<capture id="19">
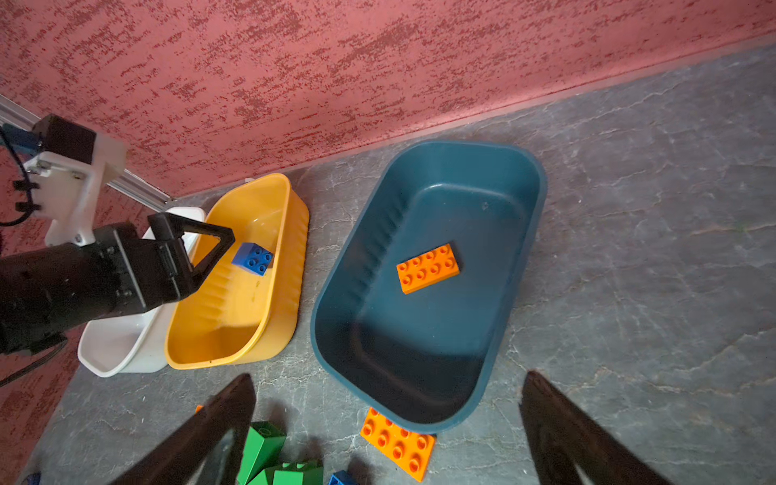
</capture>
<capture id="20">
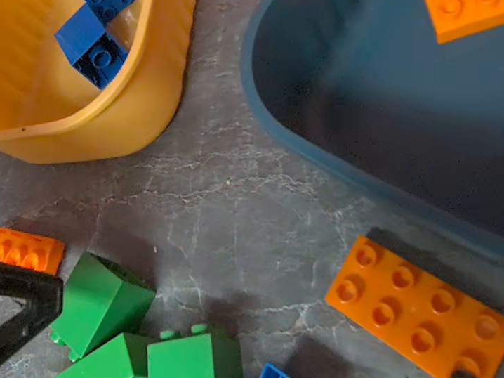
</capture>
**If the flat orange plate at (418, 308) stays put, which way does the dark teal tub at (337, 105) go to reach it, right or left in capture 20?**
Right.

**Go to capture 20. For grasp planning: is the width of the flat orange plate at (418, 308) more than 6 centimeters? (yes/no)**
No.

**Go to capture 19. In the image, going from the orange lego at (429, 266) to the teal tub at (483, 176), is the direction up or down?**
Up.

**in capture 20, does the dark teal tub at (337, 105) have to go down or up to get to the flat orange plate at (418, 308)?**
Down.

